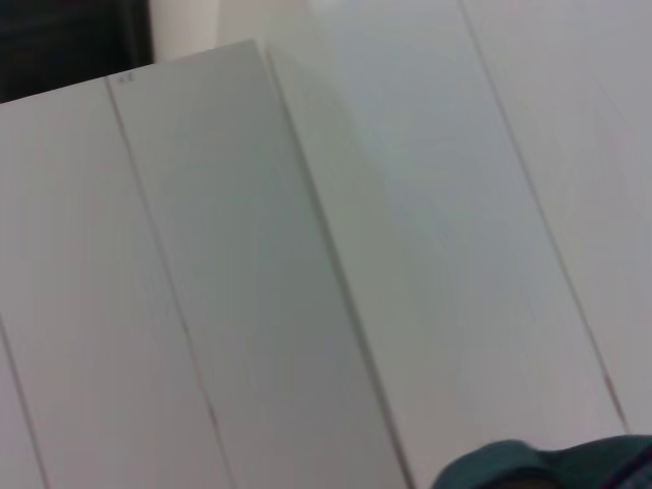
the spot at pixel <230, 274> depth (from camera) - 1.48 m.
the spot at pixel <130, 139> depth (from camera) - 1.50 m.
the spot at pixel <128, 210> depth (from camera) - 1.48 m.
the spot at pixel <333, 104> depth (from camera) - 1.23 m.
